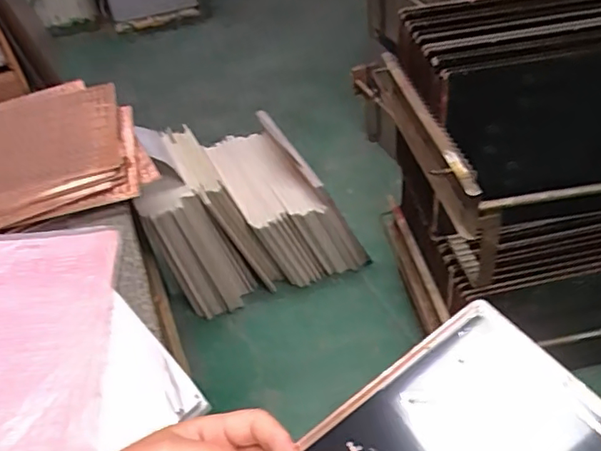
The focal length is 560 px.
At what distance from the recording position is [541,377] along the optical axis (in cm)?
29.4

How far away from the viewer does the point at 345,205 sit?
1525 millimetres

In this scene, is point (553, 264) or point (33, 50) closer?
point (553, 264)

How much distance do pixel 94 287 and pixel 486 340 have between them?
46.6 centimetres

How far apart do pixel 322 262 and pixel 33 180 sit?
67.8 cm

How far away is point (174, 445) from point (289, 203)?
0.838 meters

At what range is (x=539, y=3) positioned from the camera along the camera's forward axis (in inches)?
34.29

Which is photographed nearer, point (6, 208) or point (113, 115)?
point (6, 208)

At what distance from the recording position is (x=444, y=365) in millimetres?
318

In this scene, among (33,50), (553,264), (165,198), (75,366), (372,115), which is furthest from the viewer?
(33,50)

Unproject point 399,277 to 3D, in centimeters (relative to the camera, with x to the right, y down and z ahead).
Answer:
(22.4, 11.9, 126.2)

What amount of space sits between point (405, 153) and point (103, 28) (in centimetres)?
171.6

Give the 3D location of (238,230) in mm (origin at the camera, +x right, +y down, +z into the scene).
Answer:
(-124, 9, 1123)

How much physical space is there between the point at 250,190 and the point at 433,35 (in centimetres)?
51.4

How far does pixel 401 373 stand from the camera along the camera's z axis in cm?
32.7

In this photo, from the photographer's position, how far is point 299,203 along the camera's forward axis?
1136mm

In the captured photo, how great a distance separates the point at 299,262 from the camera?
1.235m

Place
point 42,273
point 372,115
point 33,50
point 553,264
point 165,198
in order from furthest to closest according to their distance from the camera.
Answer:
point 33,50 > point 372,115 > point 165,198 > point 553,264 > point 42,273

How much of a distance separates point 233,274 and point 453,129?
0.588 m

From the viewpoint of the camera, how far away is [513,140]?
2.724 ft

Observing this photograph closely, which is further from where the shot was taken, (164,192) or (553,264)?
(164,192)

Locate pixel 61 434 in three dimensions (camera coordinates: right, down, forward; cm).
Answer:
(-21.9, 19.2, 51.2)

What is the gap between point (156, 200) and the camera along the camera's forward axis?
1.040 m
